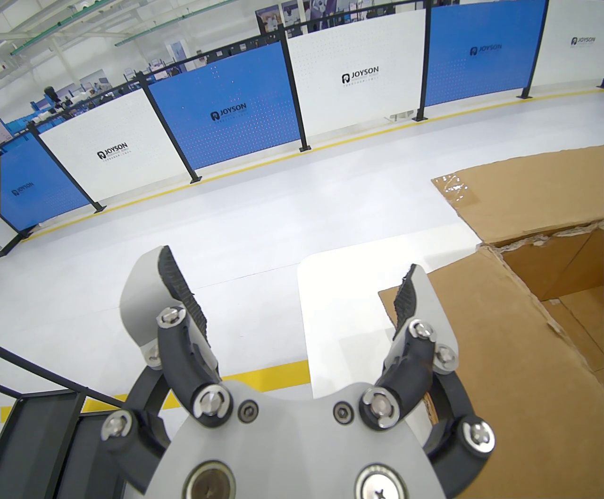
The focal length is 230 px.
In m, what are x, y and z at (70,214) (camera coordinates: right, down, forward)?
(-3.138, -0.572, 2.994)

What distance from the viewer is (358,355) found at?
0.333 meters

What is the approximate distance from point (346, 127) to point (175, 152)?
6.839ft

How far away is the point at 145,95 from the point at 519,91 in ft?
14.710

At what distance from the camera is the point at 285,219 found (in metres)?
1.880

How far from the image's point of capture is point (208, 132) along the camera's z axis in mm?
2528

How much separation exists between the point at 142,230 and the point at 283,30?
236.1 centimetres

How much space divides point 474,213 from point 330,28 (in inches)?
108.49

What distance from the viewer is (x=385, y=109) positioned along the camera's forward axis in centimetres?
257.8

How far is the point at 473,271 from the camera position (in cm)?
21.4

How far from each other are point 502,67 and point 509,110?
1.613ft

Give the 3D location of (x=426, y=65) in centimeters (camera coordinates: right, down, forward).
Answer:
(143.4, -205.0, 229.4)

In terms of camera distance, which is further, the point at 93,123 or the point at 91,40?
the point at 91,40

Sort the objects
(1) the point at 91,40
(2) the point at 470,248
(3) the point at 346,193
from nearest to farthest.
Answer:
(2) the point at 470,248 → (3) the point at 346,193 → (1) the point at 91,40

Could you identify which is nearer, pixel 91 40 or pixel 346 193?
pixel 346 193

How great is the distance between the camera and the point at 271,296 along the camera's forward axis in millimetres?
1387

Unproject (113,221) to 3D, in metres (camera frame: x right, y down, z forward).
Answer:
(-2.105, -0.398, 2.560)

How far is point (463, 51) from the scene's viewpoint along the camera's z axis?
2201 mm

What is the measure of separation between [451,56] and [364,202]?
2.085 metres

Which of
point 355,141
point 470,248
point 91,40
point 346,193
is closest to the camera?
point 470,248

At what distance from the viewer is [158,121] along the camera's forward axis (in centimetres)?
238.4

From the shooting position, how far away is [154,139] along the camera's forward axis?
250.6cm

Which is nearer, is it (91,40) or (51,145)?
(51,145)
